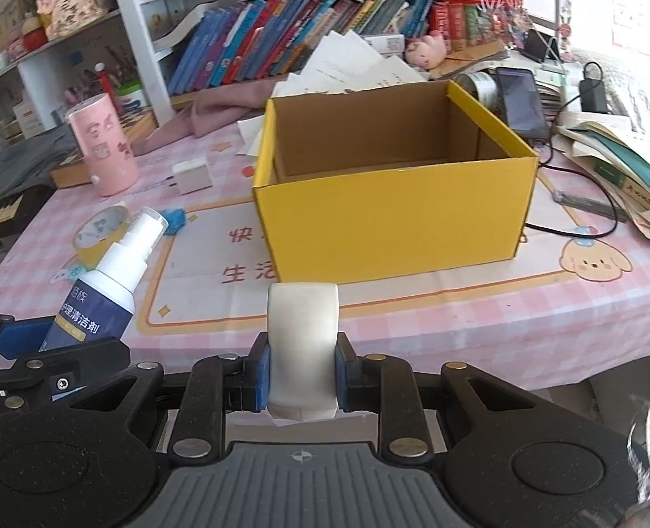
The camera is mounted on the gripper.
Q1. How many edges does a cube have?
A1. A cube has twelve edges.

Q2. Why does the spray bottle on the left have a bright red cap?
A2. It doesn't; its cap is white.

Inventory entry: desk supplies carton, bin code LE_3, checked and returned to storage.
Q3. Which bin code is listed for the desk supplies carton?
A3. LE_3

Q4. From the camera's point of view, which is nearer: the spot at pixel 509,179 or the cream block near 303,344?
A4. cream block near 303,344

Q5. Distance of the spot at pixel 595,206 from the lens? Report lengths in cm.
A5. 38.3

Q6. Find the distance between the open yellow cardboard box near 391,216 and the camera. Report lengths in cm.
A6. 29.4

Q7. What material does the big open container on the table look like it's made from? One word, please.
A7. Cardboard

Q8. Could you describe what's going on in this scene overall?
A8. A black gripper is holding a smooth, pale object in front of a cluttered table with a pink checked covering. An open box sits in the middle of the table, surrounded by things like a spray bottle, a pink tumbler and a roll of tape. Behind it are loose papers and a row of books.

